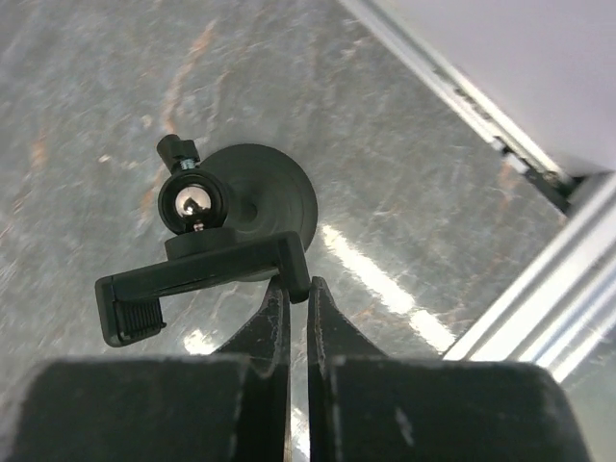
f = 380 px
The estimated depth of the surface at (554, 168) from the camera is 35.3 cm.
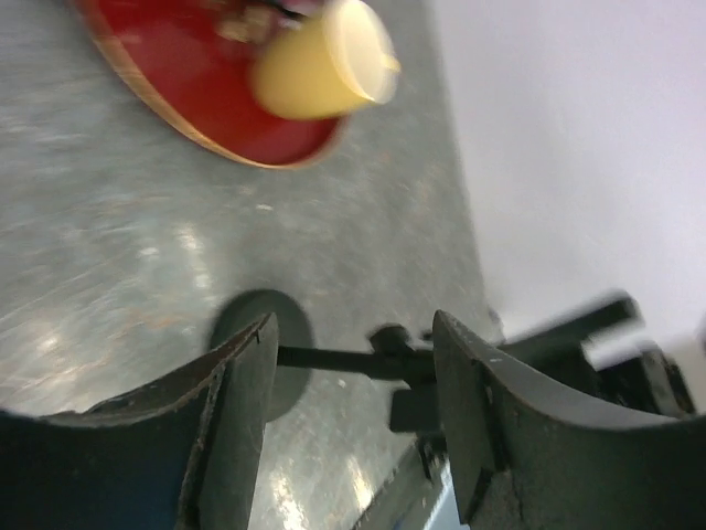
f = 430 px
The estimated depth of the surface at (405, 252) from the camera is 59.6 cm.
